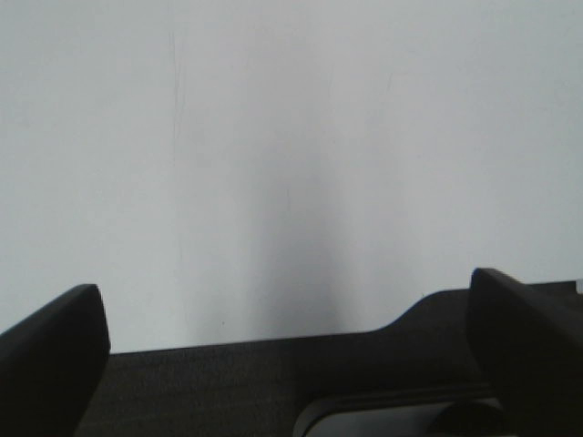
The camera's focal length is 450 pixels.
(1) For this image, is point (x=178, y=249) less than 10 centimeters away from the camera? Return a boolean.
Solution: False
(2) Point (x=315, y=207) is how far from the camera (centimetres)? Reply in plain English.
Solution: Point (x=315, y=207) lies at roughly 34 centimeters from the camera.
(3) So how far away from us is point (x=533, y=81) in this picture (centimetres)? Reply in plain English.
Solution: The depth at point (x=533, y=81) is 37 centimeters.
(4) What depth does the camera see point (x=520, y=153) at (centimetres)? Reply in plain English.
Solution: From where the picture was taken, point (x=520, y=153) is about 36 centimeters away.
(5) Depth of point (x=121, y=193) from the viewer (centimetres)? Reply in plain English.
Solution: The image puts point (x=121, y=193) at a depth of 33 centimeters.
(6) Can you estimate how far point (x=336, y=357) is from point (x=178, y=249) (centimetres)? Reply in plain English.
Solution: distance from point (x=178, y=249) to point (x=336, y=357) is roughly 16 centimeters
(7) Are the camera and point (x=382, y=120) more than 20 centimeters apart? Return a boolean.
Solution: True
